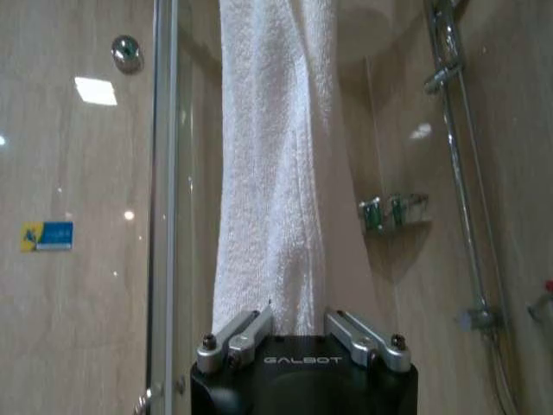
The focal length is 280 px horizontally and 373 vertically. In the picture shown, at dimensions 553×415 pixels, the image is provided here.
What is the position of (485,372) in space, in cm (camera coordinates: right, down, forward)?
(55.1, 32.2, 74.8)

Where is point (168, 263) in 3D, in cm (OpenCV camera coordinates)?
(-17.8, 6.2, 44.9)

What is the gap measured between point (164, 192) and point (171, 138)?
0.070 m

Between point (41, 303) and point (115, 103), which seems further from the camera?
point (115, 103)

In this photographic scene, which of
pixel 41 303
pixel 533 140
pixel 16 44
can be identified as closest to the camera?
pixel 533 140

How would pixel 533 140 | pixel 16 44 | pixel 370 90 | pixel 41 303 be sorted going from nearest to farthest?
1. pixel 533 140
2. pixel 41 303
3. pixel 16 44
4. pixel 370 90

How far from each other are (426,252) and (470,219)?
0.185m

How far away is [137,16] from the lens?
38.69 inches

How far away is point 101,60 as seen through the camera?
3.026ft

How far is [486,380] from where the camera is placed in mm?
745

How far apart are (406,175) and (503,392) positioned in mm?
561

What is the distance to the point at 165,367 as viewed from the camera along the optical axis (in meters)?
0.444

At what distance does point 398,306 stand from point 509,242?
426 mm

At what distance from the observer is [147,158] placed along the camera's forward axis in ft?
2.980

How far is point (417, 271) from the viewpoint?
3.214 ft

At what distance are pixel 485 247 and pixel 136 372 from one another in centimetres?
99.7

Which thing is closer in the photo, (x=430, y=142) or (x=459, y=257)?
(x=459, y=257)

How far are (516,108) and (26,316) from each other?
1.328 metres

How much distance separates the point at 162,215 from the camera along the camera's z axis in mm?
480

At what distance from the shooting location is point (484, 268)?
2.474ft

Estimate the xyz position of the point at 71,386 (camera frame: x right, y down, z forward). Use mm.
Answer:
(-553, 348, 744)

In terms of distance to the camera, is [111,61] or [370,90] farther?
[370,90]

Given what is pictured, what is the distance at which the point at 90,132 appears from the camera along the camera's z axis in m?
0.874
